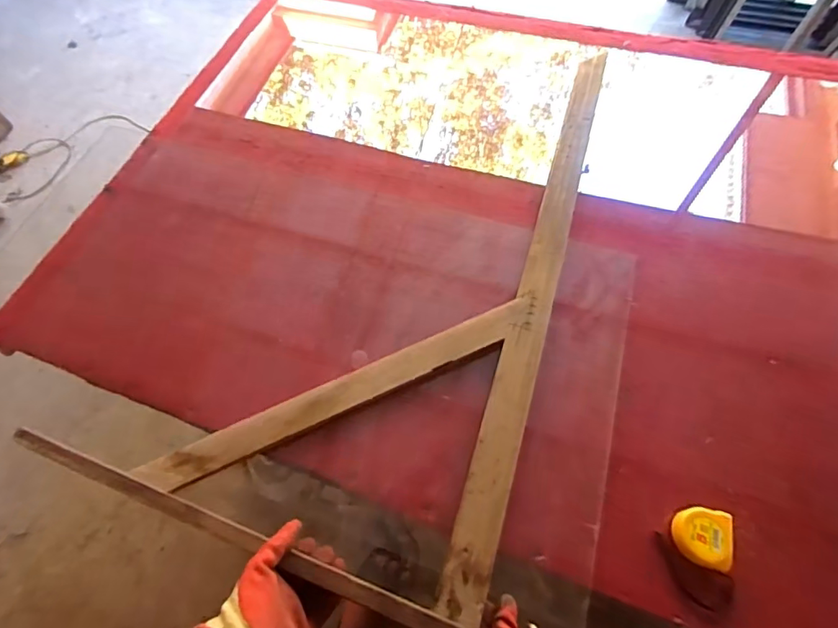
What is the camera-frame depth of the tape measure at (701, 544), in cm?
65.2
